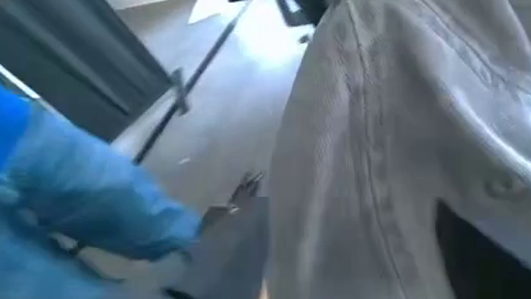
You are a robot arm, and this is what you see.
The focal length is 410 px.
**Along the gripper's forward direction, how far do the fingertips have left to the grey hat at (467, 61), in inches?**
0.6 in from the fingertips.

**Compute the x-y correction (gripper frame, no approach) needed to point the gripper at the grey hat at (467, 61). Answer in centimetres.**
Shift 2.9 cm to the right and 3.7 cm up.

